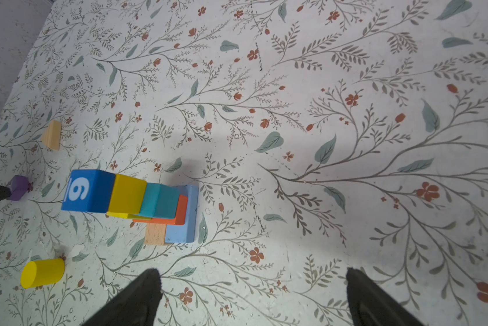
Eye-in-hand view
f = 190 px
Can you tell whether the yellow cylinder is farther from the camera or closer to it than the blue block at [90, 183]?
farther
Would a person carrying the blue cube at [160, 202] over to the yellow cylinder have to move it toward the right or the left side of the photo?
left
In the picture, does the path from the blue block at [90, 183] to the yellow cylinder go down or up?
down
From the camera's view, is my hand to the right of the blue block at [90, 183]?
yes
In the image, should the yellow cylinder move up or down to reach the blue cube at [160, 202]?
up
